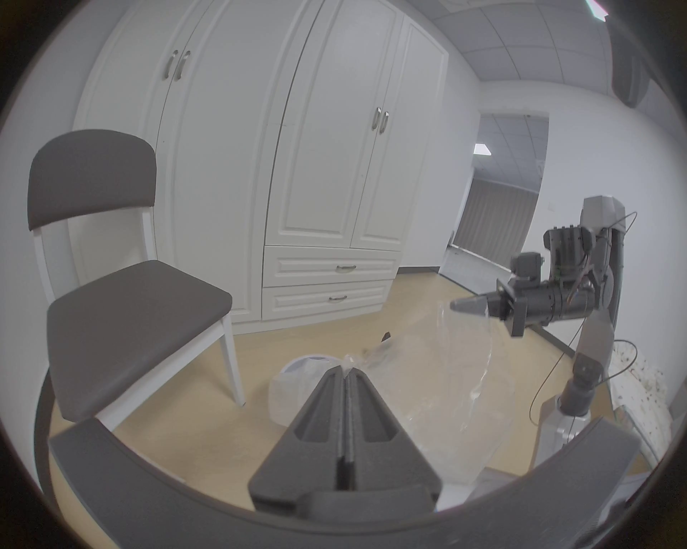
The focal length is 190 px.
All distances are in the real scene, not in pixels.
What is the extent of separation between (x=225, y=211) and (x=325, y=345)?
72.4 cm

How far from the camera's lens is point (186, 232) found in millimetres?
505

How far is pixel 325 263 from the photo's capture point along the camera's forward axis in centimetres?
85.2

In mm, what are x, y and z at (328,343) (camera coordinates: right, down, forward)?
(-73, 339, 897)

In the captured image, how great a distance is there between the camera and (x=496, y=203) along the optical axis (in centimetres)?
486.0

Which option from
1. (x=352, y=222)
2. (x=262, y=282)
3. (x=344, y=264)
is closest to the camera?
(x=262, y=282)

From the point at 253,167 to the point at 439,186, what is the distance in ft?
6.67

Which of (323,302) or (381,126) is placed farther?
(323,302)

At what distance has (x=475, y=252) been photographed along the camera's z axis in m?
5.57

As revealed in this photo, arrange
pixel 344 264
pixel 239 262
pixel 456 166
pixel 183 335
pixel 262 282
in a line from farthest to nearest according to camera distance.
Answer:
1. pixel 456 166
2. pixel 344 264
3. pixel 262 282
4. pixel 239 262
5. pixel 183 335

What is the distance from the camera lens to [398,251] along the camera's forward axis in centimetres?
108.2

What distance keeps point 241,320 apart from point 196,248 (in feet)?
1.22

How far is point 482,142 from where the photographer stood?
3066mm

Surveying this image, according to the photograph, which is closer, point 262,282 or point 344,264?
point 262,282

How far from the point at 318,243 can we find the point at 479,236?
6.75m

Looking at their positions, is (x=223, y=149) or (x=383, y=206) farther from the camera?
(x=383, y=206)

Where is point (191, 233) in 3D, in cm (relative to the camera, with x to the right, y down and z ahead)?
(-51.9, -14.2, 51.6)

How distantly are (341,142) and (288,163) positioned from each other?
23.3 cm

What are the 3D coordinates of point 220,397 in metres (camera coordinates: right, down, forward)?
(-0.427, 0.425, 0.498)

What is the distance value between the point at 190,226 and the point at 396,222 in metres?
0.94

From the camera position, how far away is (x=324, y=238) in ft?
2.62

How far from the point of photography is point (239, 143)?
1.542ft

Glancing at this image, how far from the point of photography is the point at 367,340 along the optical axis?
0.97m
